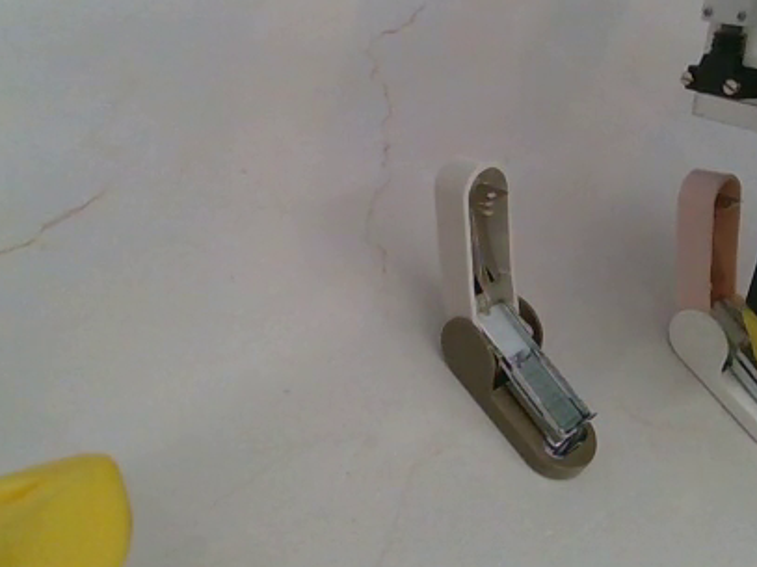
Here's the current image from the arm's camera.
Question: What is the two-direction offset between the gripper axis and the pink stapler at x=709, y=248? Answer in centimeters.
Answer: right by 9.7 cm; down by 5.9 cm

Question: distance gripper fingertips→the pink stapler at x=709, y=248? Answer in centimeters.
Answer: 21.1 cm

